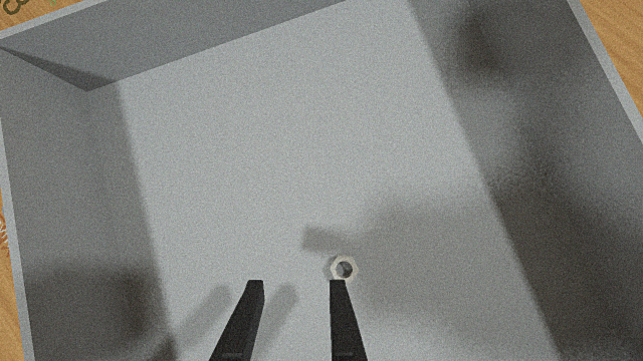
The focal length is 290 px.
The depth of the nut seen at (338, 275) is 148 millimeters.
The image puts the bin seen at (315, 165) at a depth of 164 millimeters.
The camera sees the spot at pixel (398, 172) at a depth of 159 millimeters.
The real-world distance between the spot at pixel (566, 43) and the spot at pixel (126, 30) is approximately 204 millimeters.
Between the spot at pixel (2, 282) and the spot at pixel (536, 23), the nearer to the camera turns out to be the spot at pixel (536, 23).
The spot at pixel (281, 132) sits 168 millimeters from the camera.
